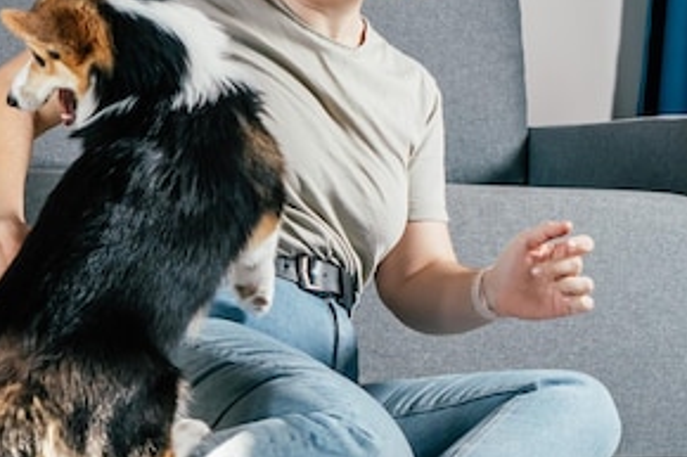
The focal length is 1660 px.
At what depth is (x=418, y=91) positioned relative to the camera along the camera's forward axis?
1.93 meters

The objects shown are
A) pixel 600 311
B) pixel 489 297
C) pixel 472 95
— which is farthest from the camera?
pixel 472 95

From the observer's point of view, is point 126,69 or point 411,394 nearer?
point 126,69

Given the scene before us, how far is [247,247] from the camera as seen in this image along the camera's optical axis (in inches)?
61.4

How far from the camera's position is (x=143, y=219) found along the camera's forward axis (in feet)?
4.86

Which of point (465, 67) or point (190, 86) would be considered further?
point (465, 67)

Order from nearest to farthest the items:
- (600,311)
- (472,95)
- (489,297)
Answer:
(489,297) → (600,311) → (472,95)

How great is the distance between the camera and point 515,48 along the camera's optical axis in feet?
10.9

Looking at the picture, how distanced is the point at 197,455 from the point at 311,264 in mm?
282

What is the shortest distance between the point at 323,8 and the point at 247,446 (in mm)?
557

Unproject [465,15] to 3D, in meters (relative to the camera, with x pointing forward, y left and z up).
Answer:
(3.24, -0.23, 0.41)

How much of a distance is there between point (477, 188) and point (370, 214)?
782 mm

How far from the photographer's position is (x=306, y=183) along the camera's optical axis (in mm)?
1755

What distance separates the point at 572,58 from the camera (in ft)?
12.3

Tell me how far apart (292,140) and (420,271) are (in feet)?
0.88

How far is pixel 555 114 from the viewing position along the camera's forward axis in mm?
3756

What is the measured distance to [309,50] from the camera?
5.96 feet

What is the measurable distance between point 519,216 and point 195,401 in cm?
96

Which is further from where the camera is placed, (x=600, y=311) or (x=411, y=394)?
(x=600, y=311)

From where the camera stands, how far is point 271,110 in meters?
1.75

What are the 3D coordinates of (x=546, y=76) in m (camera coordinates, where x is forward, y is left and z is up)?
(3.73, -0.45, 0.34)

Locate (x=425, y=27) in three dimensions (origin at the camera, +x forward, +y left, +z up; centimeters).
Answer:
(319, -16, 38)

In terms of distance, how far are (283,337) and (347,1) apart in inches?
15.7
